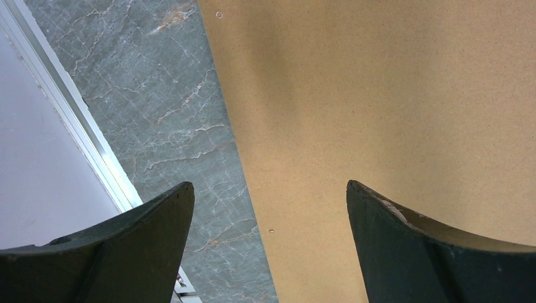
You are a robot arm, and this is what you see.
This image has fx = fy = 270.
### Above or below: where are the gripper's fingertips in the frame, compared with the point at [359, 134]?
below

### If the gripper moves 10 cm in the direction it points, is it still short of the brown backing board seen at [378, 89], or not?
no

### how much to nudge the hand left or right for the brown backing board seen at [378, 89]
right by 0.077 m

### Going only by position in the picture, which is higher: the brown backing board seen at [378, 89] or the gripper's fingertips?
the brown backing board seen at [378, 89]

